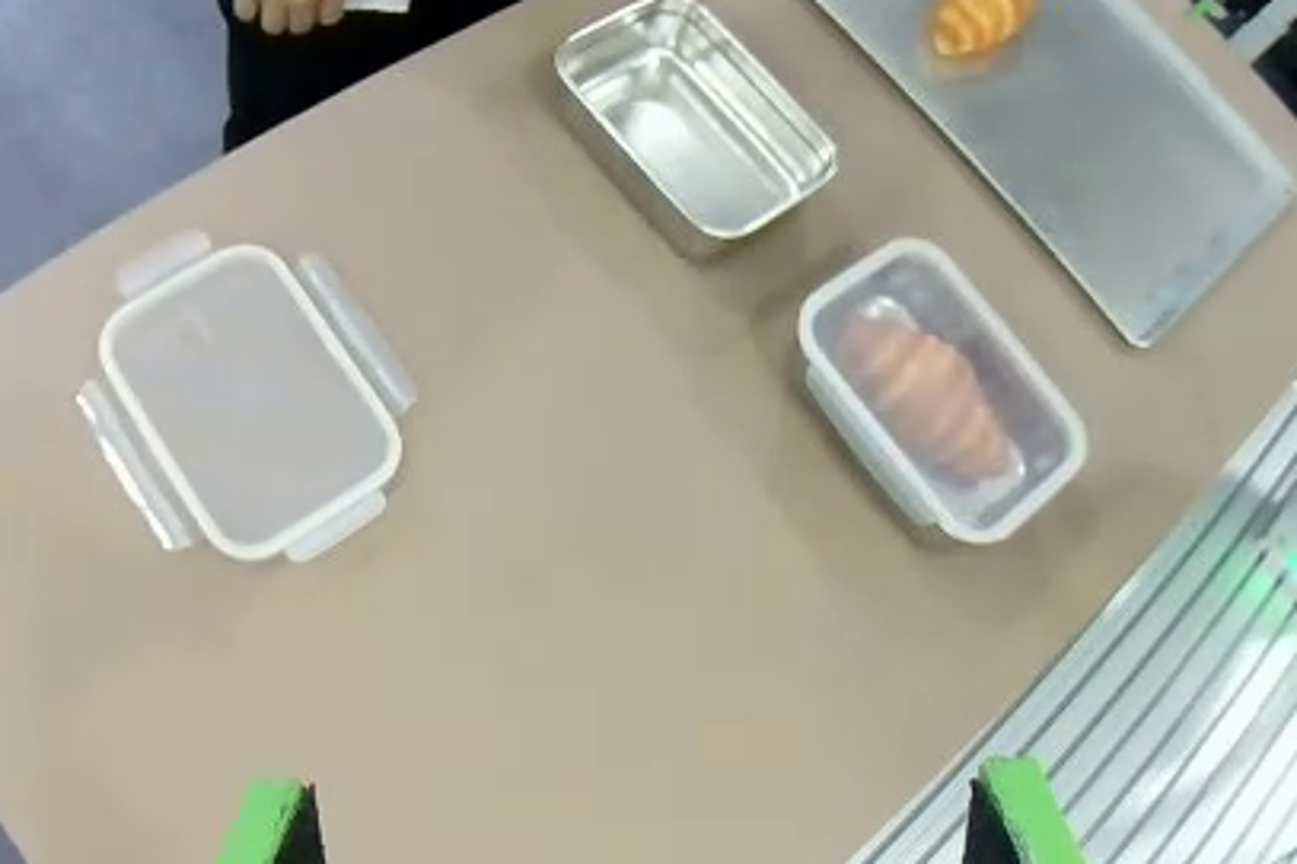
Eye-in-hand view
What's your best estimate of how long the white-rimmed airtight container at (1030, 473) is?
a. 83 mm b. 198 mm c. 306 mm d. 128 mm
b
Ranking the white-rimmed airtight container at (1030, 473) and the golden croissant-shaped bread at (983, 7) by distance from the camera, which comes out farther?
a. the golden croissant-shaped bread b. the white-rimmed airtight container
a
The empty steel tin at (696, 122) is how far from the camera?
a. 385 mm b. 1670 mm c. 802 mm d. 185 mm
c
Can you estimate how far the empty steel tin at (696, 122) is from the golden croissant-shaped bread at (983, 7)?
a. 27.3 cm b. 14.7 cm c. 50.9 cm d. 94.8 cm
a
